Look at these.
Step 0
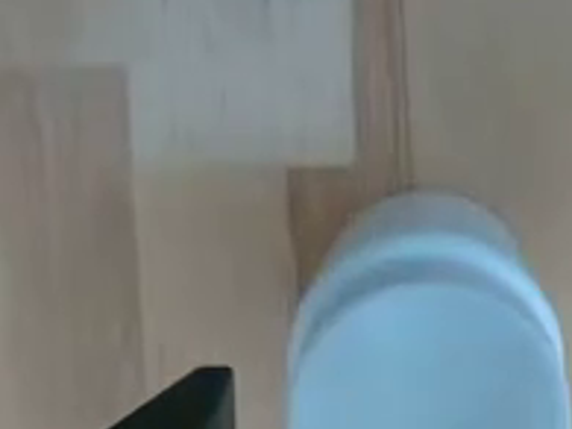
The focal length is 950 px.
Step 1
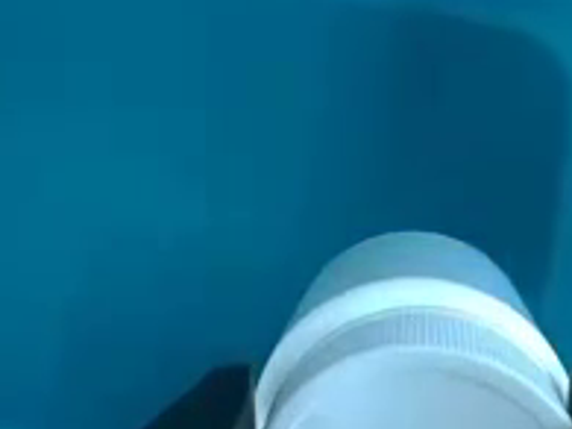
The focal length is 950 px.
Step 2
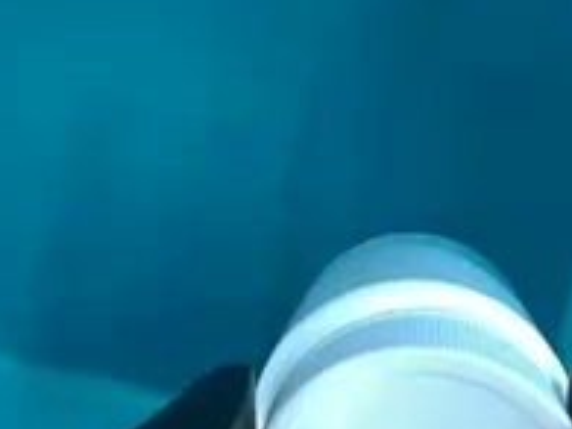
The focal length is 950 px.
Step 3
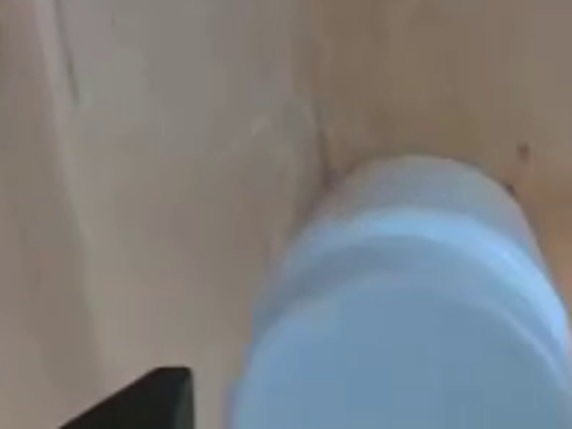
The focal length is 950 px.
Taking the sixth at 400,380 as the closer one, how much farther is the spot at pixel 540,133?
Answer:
63 mm
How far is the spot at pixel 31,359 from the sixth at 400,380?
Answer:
105 mm
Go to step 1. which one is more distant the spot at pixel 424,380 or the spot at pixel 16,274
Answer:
the spot at pixel 16,274
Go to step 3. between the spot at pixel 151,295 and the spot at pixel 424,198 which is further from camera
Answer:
the spot at pixel 151,295
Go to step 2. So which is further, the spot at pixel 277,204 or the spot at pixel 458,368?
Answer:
the spot at pixel 277,204
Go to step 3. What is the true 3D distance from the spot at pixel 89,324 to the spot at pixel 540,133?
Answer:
86 mm
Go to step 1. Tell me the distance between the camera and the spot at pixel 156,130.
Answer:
212 mm
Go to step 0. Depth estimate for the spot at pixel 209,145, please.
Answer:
189 mm
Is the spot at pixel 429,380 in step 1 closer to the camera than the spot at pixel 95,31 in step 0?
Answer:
yes
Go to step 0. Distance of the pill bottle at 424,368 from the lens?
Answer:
114 mm
